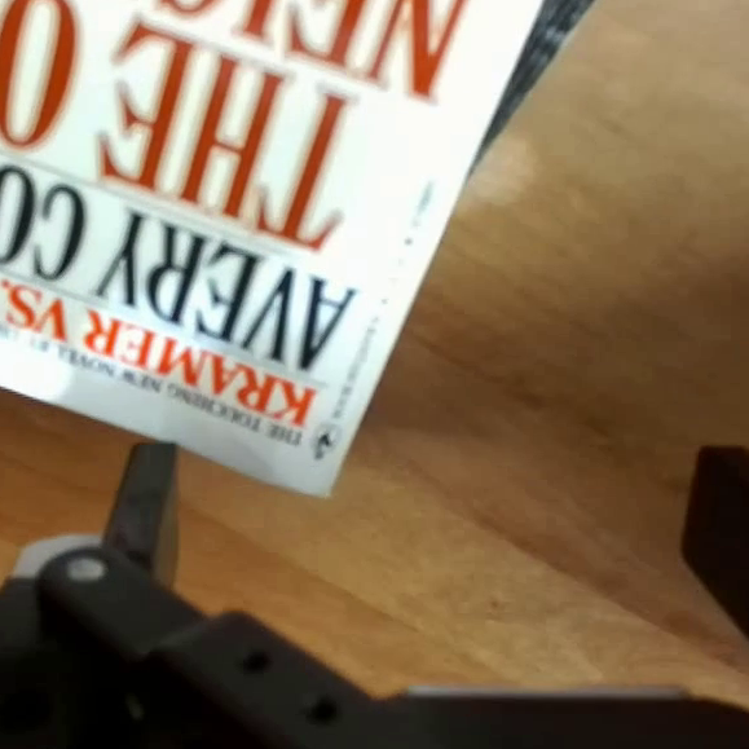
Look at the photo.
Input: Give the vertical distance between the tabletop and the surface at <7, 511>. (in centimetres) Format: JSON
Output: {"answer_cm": 0.0}
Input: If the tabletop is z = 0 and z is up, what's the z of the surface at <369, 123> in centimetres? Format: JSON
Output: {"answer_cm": 4.9}
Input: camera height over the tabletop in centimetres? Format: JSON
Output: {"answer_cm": 18.0}
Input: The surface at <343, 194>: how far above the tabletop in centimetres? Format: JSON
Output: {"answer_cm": 5.0}
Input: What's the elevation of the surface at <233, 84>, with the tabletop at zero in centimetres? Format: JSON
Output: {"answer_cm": 4.9}
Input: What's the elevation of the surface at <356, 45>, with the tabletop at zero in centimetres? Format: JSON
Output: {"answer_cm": 4.9}
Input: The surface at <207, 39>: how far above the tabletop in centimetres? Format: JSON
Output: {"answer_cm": 4.9}
